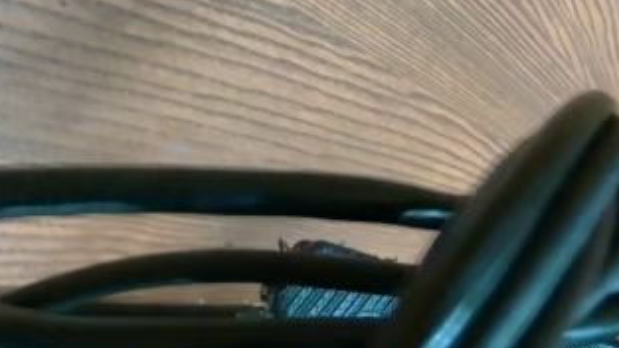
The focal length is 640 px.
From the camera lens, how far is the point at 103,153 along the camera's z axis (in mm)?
315

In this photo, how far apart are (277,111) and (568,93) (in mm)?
365

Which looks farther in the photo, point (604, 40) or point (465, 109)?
point (604, 40)

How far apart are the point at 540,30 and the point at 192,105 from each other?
12.30 inches

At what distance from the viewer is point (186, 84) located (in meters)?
0.32

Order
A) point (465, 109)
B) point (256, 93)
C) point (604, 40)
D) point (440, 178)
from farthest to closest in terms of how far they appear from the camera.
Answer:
point (604, 40) > point (440, 178) > point (465, 109) > point (256, 93)

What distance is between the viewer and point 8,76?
261 mm

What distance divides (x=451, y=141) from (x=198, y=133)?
9.95 inches

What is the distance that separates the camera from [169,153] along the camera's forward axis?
1.124ft

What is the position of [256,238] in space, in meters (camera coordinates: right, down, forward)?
(-0.036, 0.044, 0.437)

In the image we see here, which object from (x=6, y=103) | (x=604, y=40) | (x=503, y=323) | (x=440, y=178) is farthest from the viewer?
(x=604, y=40)

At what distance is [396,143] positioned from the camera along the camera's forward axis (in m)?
0.48

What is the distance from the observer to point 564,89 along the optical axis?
60.8 cm

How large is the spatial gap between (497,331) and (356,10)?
1.025ft

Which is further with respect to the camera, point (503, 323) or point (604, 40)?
point (604, 40)

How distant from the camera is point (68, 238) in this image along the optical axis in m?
0.33

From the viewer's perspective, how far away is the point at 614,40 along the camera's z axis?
24.01 inches

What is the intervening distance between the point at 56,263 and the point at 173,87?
4.45 inches

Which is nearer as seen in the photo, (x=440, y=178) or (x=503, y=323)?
(x=503, y=323)

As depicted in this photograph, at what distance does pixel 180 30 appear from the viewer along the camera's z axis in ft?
0.98

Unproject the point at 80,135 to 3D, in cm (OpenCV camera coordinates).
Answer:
(-10.6, -1.8, 30.0)

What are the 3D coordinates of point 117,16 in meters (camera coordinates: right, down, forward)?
(-0.081, -0.067, 0.276)
